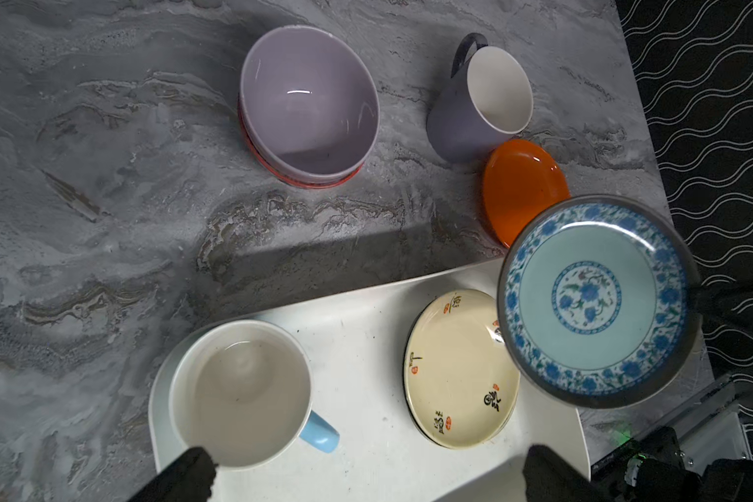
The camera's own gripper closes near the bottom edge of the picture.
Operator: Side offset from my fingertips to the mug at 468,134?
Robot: About 10.9 cm right, I think.
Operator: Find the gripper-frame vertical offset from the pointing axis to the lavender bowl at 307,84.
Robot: That's 9.8 cm up, gripper frame.
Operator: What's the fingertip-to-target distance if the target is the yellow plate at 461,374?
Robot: Close to 29.3 cm.
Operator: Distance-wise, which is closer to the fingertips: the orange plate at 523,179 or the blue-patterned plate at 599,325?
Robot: The blue-patterned plate — that one's closer.
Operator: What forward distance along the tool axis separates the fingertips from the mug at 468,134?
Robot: 31.4 cm along the approach axis.
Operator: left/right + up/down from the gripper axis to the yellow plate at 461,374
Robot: In gripper coordinates, pointing the fingers straight at the yellow plate at 461,374 calls for a shift of 10.5 cm right and 16.6 cm down.
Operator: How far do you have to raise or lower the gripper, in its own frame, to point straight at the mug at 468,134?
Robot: Looks like 5.6 cm up.
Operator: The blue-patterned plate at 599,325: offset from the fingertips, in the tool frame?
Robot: Shift 18.5 cm right, 6.2 cm down and 15.5 cm forward.
